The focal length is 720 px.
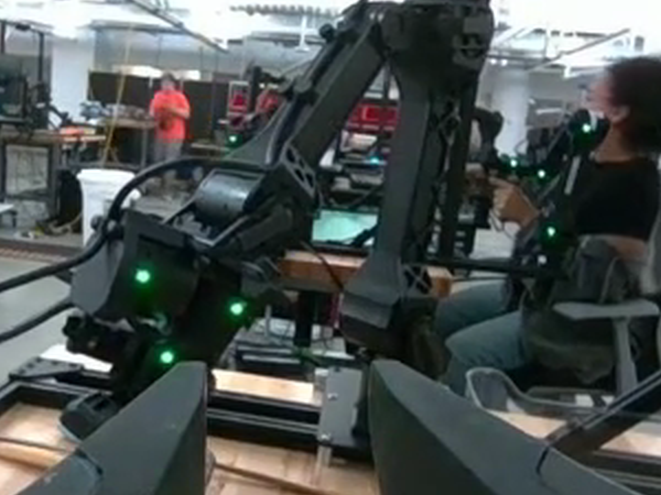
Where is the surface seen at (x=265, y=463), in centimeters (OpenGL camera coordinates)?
(-5.9, -19.3, -62.9)

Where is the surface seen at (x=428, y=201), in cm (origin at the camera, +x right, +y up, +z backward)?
(8.3, 4.0, -64.7)

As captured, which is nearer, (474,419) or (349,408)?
(474,419)

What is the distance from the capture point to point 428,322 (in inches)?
25.78

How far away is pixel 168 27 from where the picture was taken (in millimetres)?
5427

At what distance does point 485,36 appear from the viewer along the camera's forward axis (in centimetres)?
62.5

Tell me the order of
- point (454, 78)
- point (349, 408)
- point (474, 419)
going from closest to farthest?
point (474, 419)
point (454, 78)
point (349, 408)

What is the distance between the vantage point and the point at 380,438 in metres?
0.100

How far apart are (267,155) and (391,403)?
44.5 centimetres

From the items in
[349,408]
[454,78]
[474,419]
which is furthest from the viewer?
[349,408]

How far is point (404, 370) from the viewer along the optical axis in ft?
0.340

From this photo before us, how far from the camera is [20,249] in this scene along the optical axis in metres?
4.851

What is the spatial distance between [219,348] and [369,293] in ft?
0.570

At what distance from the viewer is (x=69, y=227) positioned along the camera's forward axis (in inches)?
216.78

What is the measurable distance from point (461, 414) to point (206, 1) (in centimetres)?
566.8

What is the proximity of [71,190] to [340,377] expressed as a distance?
205.79 inches

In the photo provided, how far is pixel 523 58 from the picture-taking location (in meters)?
5.385

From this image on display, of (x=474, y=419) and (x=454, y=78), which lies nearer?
(x=474, y=419)

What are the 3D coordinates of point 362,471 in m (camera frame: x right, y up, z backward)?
(0.027, -0.200, -0.637)

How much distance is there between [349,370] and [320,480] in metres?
0.159

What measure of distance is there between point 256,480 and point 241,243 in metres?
0.226

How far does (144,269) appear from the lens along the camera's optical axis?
0.456m

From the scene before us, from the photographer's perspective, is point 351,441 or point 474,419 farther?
point 351,441
